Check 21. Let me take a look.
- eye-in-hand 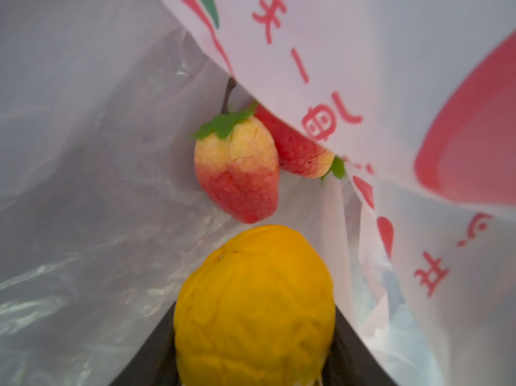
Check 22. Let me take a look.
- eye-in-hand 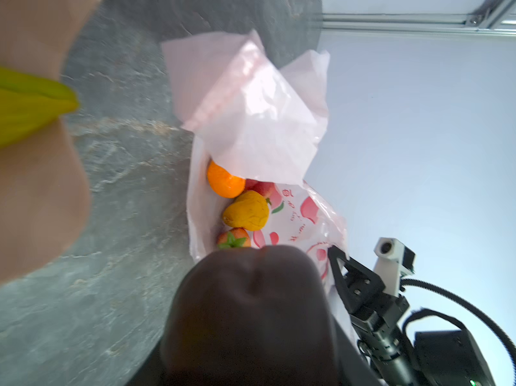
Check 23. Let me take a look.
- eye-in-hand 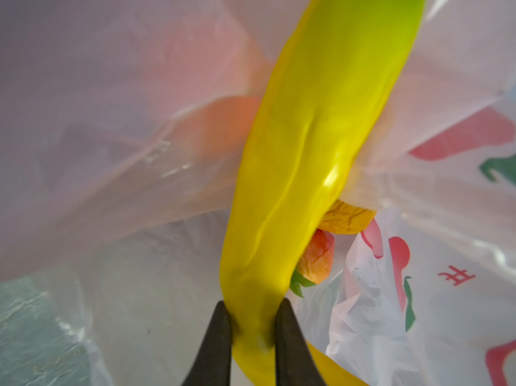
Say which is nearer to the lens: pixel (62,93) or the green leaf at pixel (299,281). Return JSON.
{"result": "pixel (62,93)"}
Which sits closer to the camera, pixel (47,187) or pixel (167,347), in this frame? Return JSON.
{"result": "pixel (47,187)"}
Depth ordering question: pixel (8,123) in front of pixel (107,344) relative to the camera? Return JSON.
{"result": true}
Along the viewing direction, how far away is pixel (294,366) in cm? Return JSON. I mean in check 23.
{"result_cm": 6.6}
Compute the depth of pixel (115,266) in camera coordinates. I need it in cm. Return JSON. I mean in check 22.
{"result_cm": 18.6}
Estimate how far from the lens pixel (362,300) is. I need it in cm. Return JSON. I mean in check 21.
{"result_cm": 25.5}
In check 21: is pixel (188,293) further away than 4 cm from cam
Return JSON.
{"result": true}
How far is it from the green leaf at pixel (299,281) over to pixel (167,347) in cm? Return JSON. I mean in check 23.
{"result_cm": 12.4}
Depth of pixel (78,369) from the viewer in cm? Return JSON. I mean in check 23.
{"result_cm": 14.1}
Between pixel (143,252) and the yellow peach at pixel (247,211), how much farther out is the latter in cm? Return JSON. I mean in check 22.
{"result_cm": 13.8}
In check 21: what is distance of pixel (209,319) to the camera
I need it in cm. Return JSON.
{"result_cm": 6.8}
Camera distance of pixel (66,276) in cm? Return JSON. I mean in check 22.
{"result_cm": 14.9}
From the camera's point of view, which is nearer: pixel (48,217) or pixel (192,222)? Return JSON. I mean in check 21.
{"result": "pixel (48,217)"}
